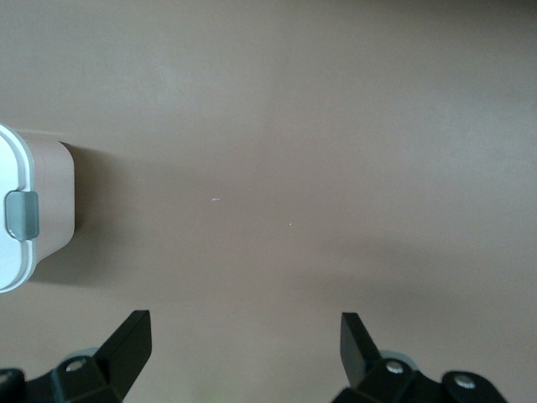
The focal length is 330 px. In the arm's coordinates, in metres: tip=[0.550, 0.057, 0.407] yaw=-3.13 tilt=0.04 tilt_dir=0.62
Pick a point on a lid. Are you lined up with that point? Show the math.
Lid: at (19, 206)
Spot straight below the gripper: (270, 203)
Error right in the picture ≈ -0.322 m
Error up in the picture ≈ 0.024 m
Picture right, in the arm's axes = (cos(yaw), sin(yaw)) = (cos(-3.13), sin(-3.13)) = (-1.000, -0.012)
Picture up, in the arm's axes = (-sin(yaw), cos(yaw)) = (0.012, -1.000)
Move = error right × picture right + error up × picture up = -0.322 × (-1.000, -0.012) + 0.024 × (0.012, -1.000) = (0.322, -0.020) m
Target = tip + move = (0.550, 0.057) + (0.322, -0.020) = (0.872, 0.037) m
Length of the move = √(0.322² + (-0.020)²) = 0.323 m
Lined up (within 0.02 m)? 0.323 ≥ 0.02, so no
